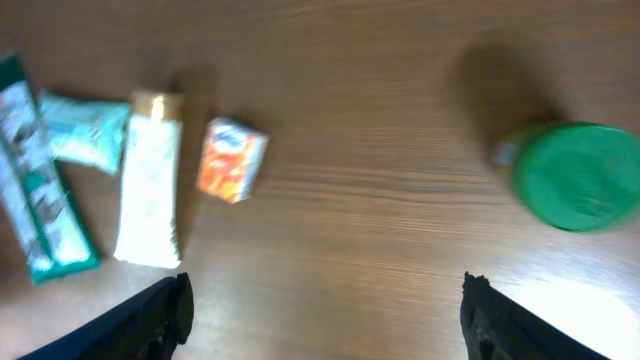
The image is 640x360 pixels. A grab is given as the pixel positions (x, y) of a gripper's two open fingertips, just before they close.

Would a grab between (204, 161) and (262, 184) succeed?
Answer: Yes

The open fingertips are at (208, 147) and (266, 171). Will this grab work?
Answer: Yes

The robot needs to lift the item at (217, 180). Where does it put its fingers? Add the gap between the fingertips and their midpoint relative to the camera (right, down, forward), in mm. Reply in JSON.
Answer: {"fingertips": [[202, 146], [272, 175]], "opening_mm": 87, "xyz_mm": [-86, -20, 345]}

